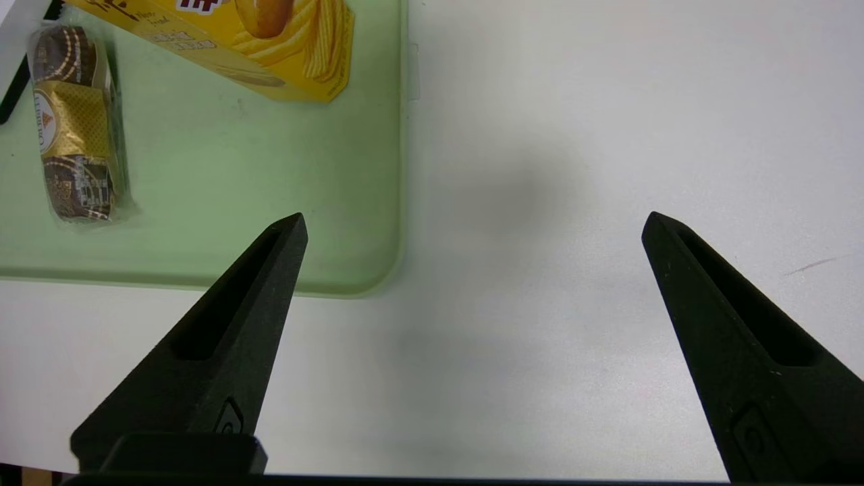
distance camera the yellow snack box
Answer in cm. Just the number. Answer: 19.0
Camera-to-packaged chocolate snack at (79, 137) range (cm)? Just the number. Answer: 25.6
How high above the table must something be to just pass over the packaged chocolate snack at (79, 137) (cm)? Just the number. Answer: 4.1
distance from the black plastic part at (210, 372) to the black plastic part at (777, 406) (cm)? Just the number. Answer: 8.9
